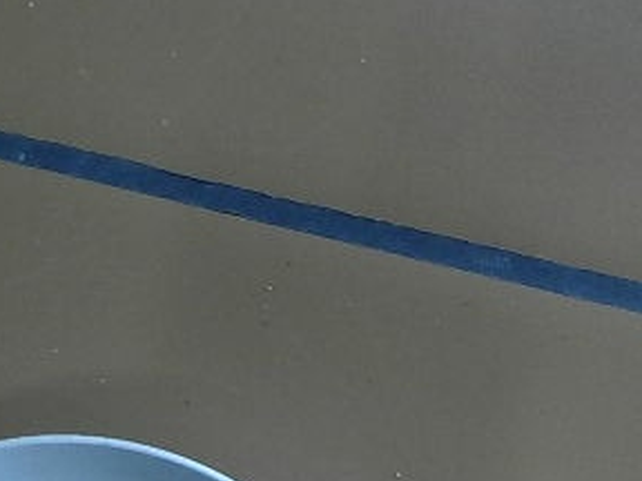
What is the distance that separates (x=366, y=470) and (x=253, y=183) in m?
0.105

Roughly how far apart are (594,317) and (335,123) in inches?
4.29

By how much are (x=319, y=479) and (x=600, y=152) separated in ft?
0.476

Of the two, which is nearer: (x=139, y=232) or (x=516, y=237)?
(x=516, y=237)

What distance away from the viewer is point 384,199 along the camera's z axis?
1.148ft

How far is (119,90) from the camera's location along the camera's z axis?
1.219ft

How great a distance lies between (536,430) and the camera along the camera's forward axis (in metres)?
0.334

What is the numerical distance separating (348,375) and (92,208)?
10.6 cm

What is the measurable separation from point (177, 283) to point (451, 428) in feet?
0.348

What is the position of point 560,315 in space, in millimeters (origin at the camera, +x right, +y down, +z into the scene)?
(79, 25, 334)

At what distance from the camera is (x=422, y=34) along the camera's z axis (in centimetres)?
35.1

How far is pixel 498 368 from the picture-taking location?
0.338 m

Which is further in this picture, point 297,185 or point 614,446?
point 297,185

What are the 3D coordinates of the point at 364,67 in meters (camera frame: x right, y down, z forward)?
(0.015, -0.058, 0.354)

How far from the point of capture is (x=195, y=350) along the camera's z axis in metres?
0.360

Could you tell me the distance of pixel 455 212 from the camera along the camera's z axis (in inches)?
13.56

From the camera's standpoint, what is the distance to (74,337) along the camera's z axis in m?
0.369

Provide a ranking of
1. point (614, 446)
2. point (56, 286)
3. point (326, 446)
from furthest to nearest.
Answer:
point (56, 286), point (326, 446), point (614, 446)

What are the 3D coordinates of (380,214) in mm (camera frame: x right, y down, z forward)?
(20, -9, 350)

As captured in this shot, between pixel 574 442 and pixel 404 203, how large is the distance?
0.321 feet

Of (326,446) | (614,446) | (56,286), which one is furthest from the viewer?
(56,286)

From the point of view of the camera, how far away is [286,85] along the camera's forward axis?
35.9 centimetres
